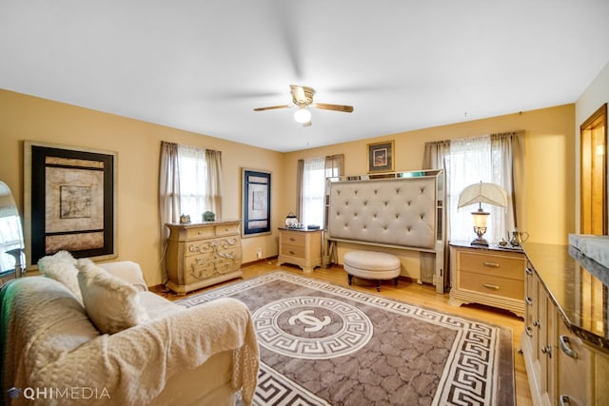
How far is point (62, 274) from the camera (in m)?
1.481
